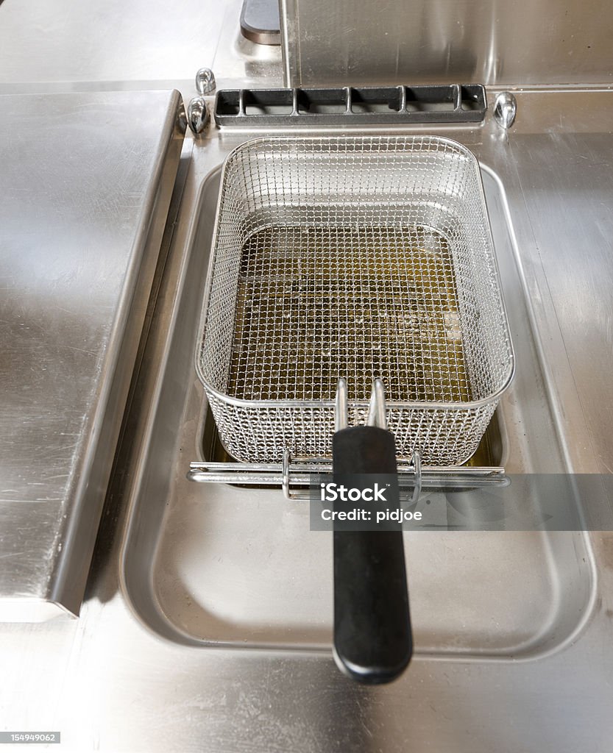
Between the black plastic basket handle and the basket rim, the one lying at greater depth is the basket rim.
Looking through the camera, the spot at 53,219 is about 619 millimeters away.
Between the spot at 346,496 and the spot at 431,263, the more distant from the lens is the spot at 431,263.
